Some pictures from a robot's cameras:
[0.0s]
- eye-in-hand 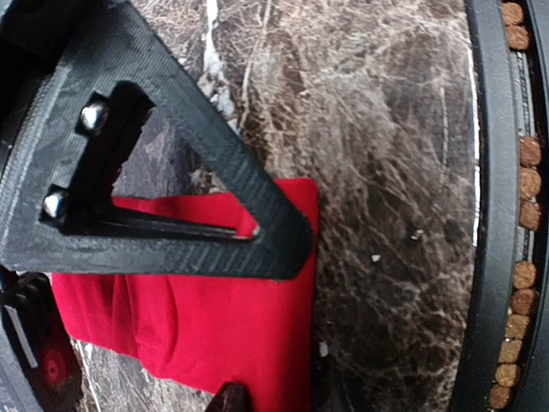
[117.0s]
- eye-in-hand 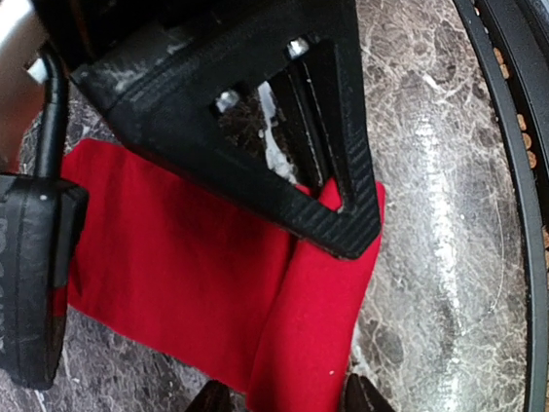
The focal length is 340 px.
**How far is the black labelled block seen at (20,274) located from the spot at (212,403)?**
0.053 meters

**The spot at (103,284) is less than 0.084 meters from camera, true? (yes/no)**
no

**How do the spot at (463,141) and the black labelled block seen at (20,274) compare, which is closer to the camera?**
the black labelled block seen at (20,274)

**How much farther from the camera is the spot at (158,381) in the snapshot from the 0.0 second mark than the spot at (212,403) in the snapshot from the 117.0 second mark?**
0.072 meters

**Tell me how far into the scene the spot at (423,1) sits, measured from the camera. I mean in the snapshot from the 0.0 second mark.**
0.081 meters

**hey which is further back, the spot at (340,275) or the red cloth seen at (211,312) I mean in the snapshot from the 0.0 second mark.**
the red cloth seen at (211,312)

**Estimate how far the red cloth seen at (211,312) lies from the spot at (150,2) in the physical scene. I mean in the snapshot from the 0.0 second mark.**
0.161 meters

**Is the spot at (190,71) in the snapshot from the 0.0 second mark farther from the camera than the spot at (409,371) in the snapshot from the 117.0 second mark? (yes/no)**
yes

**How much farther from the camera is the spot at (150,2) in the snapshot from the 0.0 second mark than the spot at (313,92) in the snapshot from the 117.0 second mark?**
0.063 meters

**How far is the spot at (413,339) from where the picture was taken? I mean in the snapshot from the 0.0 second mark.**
0.083 meters

